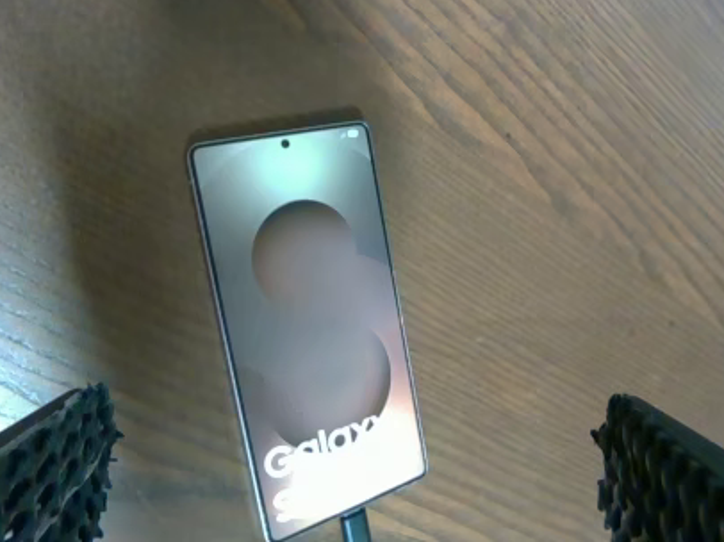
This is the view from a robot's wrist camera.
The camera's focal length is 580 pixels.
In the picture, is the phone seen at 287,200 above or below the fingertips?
above

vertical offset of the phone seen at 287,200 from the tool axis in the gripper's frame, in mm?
21 mm down

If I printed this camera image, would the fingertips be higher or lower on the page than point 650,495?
higher

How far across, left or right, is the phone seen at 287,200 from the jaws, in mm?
32 mm left

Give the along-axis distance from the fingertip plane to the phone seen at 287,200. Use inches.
5.5 in

